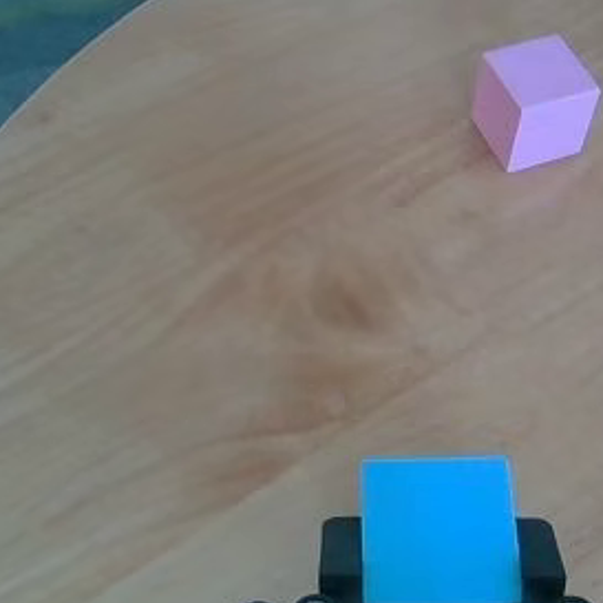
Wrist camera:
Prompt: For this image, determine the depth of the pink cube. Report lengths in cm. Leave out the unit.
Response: 28.7

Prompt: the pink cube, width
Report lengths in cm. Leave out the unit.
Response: 4.5

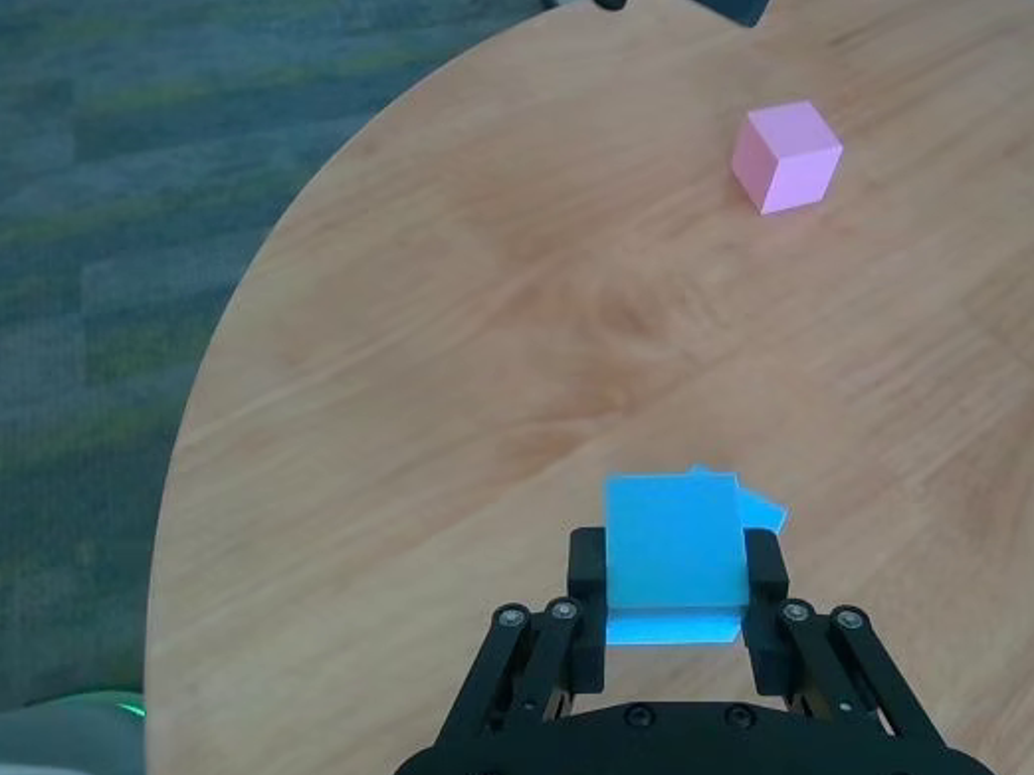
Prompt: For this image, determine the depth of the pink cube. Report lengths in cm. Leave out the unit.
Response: 30.6

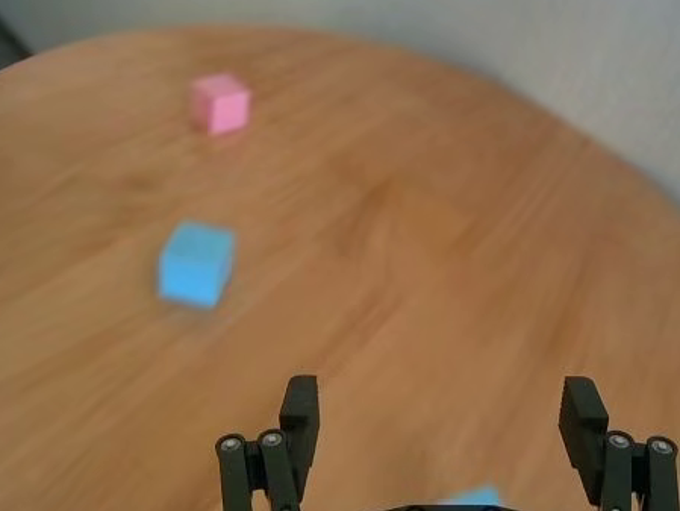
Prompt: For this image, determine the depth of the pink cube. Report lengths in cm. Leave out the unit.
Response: 43.7

